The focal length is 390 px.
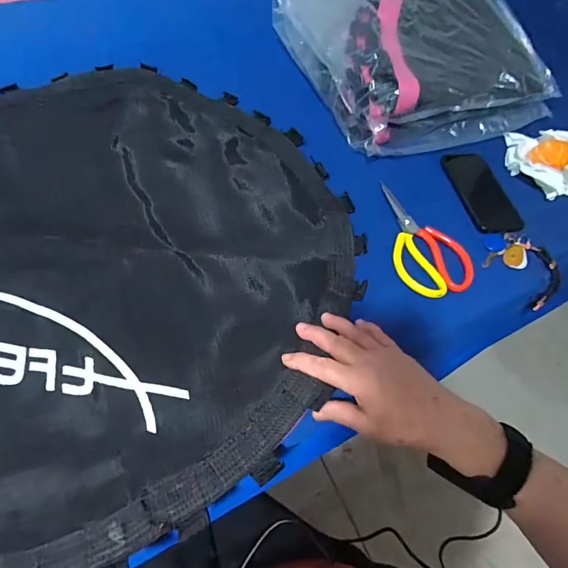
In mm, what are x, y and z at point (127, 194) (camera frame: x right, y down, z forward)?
(-230, -131, 566)

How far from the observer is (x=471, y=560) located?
1.058 meters

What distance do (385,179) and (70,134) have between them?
0.512 metres

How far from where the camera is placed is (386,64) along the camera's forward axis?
23.44 inches

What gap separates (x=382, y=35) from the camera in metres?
0.623

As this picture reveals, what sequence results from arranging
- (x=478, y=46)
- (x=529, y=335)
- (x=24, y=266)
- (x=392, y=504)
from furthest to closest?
(x=529, y=335) > (x=392, y=504) > (x=478, y=46) > (x=24, y=266)

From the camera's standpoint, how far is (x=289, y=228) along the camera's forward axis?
0.566 meters

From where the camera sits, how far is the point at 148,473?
15.08 inches

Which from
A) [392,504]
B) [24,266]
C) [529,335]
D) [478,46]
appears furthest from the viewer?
[529,335]

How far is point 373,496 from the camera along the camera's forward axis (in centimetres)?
108.3

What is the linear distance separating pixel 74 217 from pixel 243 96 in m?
0.381

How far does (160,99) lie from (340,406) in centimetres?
59.2

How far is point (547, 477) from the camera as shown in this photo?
34.3 centimetres

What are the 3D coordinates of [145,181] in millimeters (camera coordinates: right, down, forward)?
(-210, -156, 589)

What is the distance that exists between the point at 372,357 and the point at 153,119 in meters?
0.531

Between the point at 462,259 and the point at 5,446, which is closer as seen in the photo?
the point at 5,446

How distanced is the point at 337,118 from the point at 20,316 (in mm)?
571

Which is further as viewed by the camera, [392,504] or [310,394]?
[392,504]

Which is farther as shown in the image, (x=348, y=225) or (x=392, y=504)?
(x=392, y=504)

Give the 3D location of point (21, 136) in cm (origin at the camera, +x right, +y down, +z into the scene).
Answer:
(-41.1, -23.1, 60.0)

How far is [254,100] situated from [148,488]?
0.644m

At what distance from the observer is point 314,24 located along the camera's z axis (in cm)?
71.1

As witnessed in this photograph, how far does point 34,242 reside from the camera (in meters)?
0.500
